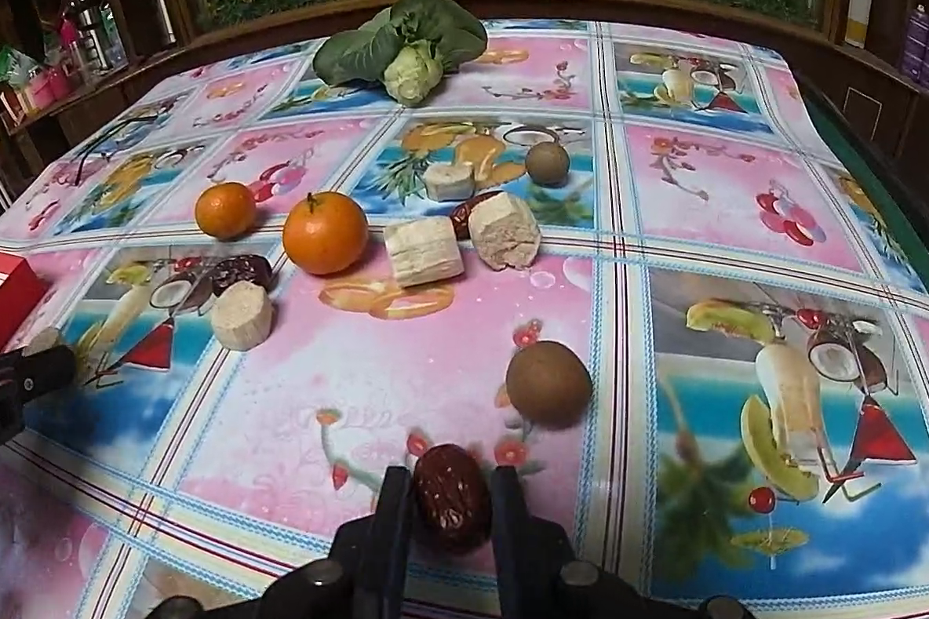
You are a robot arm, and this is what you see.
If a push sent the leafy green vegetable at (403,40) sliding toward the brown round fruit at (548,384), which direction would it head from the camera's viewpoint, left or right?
right

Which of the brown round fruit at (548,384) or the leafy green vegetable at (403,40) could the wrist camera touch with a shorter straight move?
the brown round fruit

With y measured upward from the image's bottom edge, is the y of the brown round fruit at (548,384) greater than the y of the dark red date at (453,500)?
yes

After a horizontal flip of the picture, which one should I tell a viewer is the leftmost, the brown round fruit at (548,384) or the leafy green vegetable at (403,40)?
the brown round fruit

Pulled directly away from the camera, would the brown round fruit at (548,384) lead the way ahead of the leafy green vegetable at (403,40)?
no

